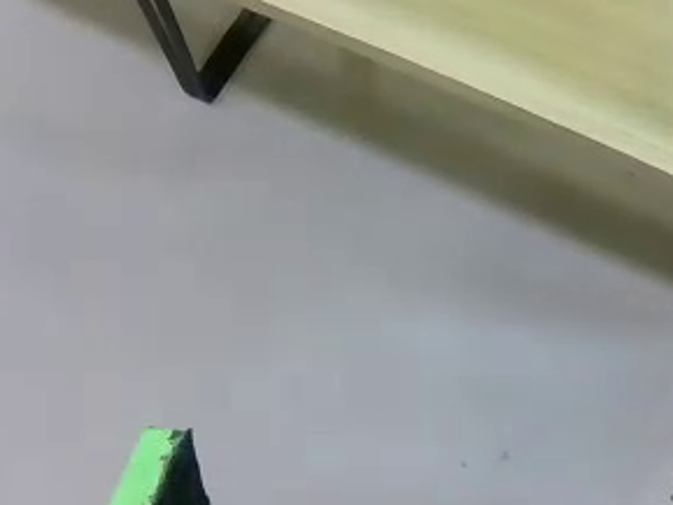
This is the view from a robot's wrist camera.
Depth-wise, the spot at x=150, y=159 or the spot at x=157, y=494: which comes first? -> The spot at x=157, y=494
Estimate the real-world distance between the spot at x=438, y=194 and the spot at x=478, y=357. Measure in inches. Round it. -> Approximately 4 in
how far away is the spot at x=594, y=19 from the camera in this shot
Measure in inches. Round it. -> Approximately 16 in
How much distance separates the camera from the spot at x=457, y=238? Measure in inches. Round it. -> Approximately 21 in
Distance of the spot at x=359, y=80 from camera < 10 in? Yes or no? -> No
